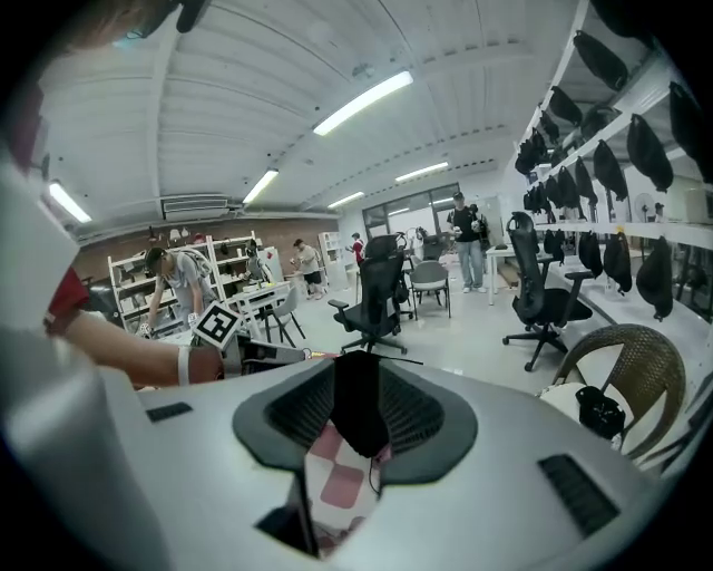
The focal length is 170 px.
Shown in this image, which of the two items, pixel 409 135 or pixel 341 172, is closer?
pixel 409 135

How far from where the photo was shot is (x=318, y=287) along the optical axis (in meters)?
4.651

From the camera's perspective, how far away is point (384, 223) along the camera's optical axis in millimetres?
4976

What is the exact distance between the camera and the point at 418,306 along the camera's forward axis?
258.7 cm

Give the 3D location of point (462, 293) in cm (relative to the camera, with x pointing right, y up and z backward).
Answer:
(189.0, -26.4, -262.7)

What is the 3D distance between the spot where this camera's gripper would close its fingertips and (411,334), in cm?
195.3

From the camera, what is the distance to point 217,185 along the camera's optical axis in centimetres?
247.7

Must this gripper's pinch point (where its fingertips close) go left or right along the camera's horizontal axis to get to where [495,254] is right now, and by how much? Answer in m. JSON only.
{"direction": "right", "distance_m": 1.810}

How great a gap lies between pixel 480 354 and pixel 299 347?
6.654ft

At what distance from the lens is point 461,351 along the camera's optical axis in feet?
4.352

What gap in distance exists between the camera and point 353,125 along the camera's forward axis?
1974 mm

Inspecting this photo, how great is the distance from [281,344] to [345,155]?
11.365ft

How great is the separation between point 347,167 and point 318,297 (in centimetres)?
329.7

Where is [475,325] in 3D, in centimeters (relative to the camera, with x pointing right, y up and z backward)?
(139.4, -53.7, -166.1)

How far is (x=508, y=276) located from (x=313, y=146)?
4290 mm

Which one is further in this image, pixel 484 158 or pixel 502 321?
pixel 484 158

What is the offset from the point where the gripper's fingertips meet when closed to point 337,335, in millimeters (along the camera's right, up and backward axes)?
(-234, -713, -2096)

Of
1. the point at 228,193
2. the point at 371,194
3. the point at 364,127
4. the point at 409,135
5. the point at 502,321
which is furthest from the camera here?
the point at 371,194

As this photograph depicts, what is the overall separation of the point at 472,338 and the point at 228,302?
4.130 m

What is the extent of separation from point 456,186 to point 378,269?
4529mm

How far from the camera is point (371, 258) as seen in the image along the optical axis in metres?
1.160

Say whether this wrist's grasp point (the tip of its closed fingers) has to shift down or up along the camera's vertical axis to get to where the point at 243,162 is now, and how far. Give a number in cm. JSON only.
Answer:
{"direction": "up", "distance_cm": 198.2}

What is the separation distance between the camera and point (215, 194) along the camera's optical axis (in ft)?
8.774

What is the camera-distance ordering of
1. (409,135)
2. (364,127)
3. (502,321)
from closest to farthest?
(502,321) → (364,127) → (409,135)

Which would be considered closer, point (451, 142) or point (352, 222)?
point (451, 142)

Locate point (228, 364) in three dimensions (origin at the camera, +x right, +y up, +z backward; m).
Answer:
(-0.191, -0.130, -0.203)

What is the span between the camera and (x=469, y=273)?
8.634 feet
